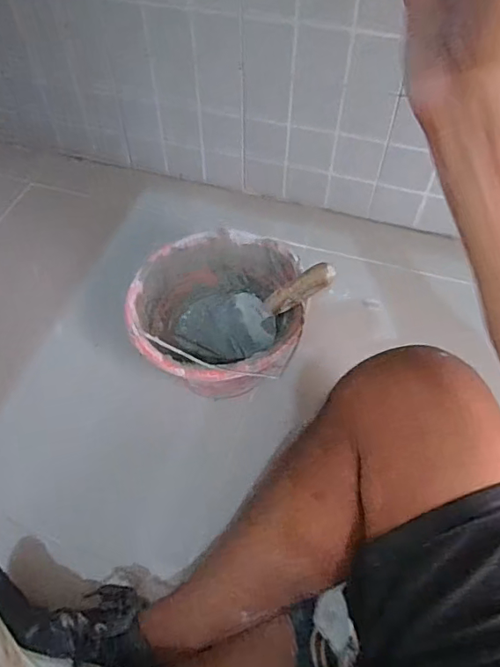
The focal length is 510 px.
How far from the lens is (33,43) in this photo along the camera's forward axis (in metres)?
0.90

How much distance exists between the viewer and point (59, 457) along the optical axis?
29.17 inches

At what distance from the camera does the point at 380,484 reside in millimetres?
503

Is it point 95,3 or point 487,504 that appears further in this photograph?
point 95,3

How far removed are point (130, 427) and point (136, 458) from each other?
4.9 cm

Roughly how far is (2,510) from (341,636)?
1.495 ft

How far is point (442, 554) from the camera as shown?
1.600 ft

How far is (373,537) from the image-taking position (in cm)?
50.4

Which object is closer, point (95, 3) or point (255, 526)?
point (255, 526)

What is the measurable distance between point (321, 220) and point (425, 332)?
294 mm

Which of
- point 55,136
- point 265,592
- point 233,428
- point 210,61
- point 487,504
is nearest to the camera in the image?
point 487,504

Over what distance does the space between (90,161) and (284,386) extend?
0.70 m

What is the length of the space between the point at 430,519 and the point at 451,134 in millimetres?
360

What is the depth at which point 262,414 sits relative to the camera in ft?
2.47

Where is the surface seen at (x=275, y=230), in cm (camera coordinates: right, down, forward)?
(4.9, -19.7, 96.9)

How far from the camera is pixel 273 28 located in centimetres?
74.9

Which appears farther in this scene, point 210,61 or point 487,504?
point 210,61

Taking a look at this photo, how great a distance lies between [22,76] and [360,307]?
0.80m

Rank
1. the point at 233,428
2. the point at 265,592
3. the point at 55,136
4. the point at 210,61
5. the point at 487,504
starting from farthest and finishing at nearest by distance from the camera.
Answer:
the point at 55,136
the point at 210,61
the point at 233,428
the point at 265,592
the point at 487,504

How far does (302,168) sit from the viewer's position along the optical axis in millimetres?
941

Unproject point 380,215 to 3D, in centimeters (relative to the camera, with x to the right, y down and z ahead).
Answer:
(24.5, -22.4, 96.1)

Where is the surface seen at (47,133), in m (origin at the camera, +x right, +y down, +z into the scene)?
(-0.440, -0.437, 1.071)

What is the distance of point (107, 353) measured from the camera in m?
0.82
